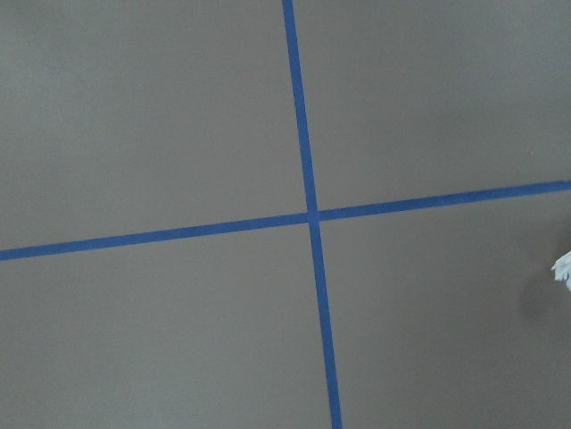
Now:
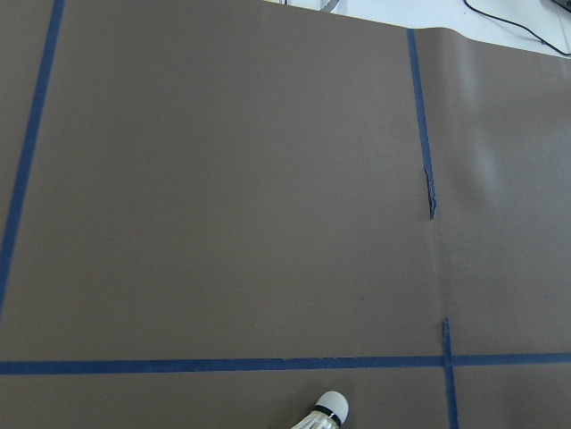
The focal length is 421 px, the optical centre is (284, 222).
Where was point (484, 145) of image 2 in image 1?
out of view
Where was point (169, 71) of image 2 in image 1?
out of view
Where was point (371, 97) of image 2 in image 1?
out of view
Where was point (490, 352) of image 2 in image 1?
out of view
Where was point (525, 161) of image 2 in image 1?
out of view
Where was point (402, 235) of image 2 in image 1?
out of view
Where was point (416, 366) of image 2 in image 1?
out of view
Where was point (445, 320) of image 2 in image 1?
out of view
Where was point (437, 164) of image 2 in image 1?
out of view
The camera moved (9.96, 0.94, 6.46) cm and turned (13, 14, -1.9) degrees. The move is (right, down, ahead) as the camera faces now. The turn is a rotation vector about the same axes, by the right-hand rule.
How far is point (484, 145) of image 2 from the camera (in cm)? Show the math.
Same point in image 1: out of view, so can't triangulate
Depth by eye ≈ 51.2 cm
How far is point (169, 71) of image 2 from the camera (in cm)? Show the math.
Same point in image 1: out of view, so can't triangulate
Depth by eye ≈ 44.3 cm
